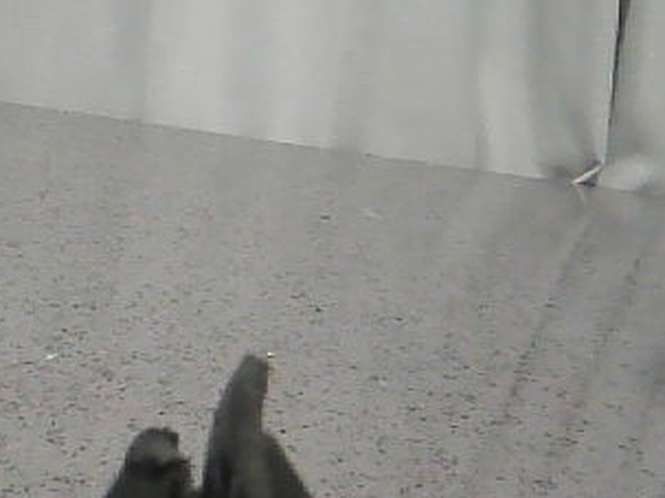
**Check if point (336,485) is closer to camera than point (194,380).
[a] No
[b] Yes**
b

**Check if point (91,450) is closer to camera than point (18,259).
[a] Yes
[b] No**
a

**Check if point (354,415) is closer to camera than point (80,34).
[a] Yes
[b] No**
a

